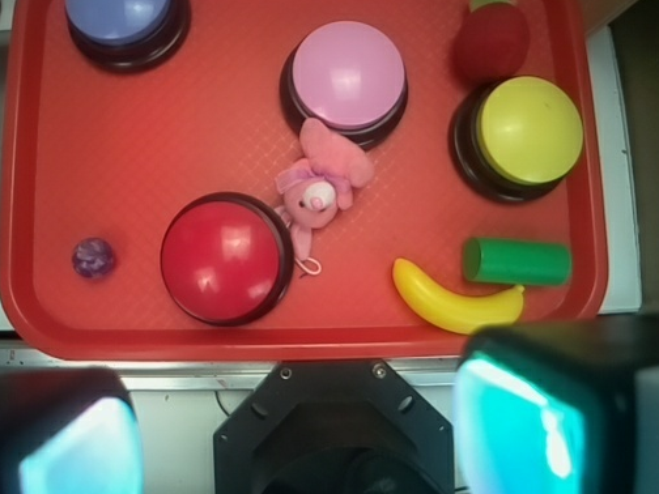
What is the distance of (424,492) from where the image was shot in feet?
0.672

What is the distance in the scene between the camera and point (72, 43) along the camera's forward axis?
279mm

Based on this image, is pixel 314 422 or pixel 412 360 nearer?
pixel 314 422

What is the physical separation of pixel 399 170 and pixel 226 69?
0.137m

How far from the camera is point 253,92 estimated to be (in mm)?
289

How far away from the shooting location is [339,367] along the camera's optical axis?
27.0 cm

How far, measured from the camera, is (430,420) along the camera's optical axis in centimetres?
27.2

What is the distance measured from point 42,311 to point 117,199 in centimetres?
8.9

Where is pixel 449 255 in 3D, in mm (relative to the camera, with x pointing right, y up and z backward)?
(81, -6, -296)

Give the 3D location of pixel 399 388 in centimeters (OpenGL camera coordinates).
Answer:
(4.4, -8.8, -27.1)

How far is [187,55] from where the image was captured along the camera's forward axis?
0.939 feet

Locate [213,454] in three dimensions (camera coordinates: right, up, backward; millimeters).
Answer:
(-71, -129, -262)

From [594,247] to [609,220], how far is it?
0.049 m

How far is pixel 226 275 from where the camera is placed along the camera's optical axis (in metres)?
0.241

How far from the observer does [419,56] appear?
0.301 meters

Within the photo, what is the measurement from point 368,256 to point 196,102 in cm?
15.6

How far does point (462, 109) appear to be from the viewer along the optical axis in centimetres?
29.1

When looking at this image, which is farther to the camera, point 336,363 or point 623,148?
point 623,148

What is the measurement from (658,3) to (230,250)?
0.343 metres

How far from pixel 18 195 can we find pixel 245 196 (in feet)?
0.497
